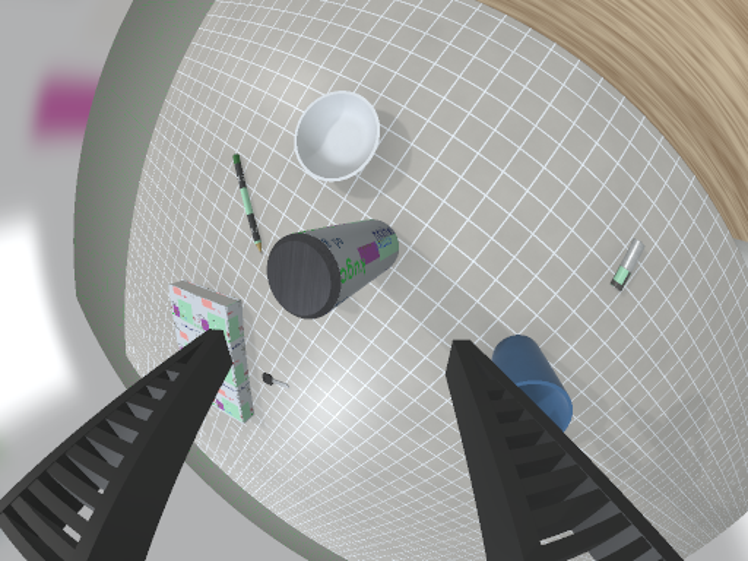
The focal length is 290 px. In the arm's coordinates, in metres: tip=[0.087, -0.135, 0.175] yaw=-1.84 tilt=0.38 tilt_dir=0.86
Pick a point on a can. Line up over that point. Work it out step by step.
Can: pixel (329, 265)
Spot straight below the gripper: (436, 247)
Error right in the image: about -0.041 m
Error up in the image: about 0.006 m (measured parallel to the ground, though from here the point appears below the landing spot)
Image right, in the arm's axes = (cos(yaw), sin(yaw)) = (cos(-1.84), sin(-1.84)) = (-0.266, -0.964)
Image up, in the arm's axes = (-sin(yaw), cos(yaw)) = (0.964, -0.266)
Move = error right * image right + error up * image up = -0.041 * (-0.266, -0.964) + 0.006 * (0.964, -0.266) = (0.017, 0.038) m
Goal = tip + move = (0.087, -0.135) + (0.017, 0.038) = (0.104, -0.097) m
Distance to move = sqrt(0.017^2 + 0.038^2) = 0.042 m
Already lined up (within 0.02 m)? 0.042 >= 0.02, so no
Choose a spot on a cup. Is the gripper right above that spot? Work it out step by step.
Cup: pixel (533, 370)
Spot straight below the gripper: (436, 247)
Error right in the image: about 0.091 m
Error up in the image: about -0.067 m
Image right, in the arm's axes = (cos(yaw), sin(yaw)) = (cos(-1.84), sin(-1.84)) = (-0.266, -0.964)
Image up, in the arm's axes = (-sin(yaw), cos(yaw)) = (0.964, -0.266)
Move = error right * image right + error up * image up = 0.091 * (-0.266, -0.964) + (-0.067) * (0.964, -0.266) = (-0.089, -0.070) m
Goal = tip + move = (0.087, -0.135) + (-0.089, -0.070) = (-0.002, -0.205) m
Distance to move = sqrt((-0.089)^2 + (-0.070)^2) = 0.113 m
Lined up (within 0.02 m)? 0.113 >= 0.02, so no
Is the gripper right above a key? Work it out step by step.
Key: pixel (272, 380)
Spot straight below the gripper: (436, 247)
Error right in the image: about -0.211 m
Error up in the image: about -0.208 m
Image right, in the arm's axes = (cos(yaw), sin(yaw)) = (cos(-1.84), sin(-1.84)) = (-0.266, -0.964)
Image up, in the arm's axes = (-sin(yaw), cos(yaw)) = (0.964, -0.266)
Move = error right * image right + error up * image up = -0.211 * (-0.266, -0.964) + (-0.208) * (0.964, -0.266) = (-0.144, 0.259) m
Goal = tip + move = (0.087, -0.135) + (-0.144, 0.259) = (-0.057, 0.124) m
Distance to move = sqrt((-0.144)^2 + 0.259^2) = 0.296 m
Lined up (within 0.02 m)? 0.296 >= 0.02, so no
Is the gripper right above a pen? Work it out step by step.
Pen: pixel (247, 202)
Spot straight below the gripper: (436, 247)
Error right in the image: about -0.223 m
Error up in the image: about 0.040 m
Image right, in the arm's axes = (cos(yaw), sin(yaw)) = (cos(-1.84), sin(-1.84)) = (-0.266, -0.964)
Image up, in the arm's axes = (-sin(yaw), cos(yaw)) = (0.964, -0.266)
Move = error right * image right + error up * image up = -0.223 * (-0.266, -0.964) + 0.040 * (0.964, -0.266) = (0.098, 0.204) m
Goal = tip + move = (0.087, -0.135) + (0.098, 0.204) = (0.185, 0.069) m
Distance to move = sqrt(0.098^2 + 0.204^2) = 0.226 m
Lined up (within 0.02 m)? 0.226 >= 0.02, so no
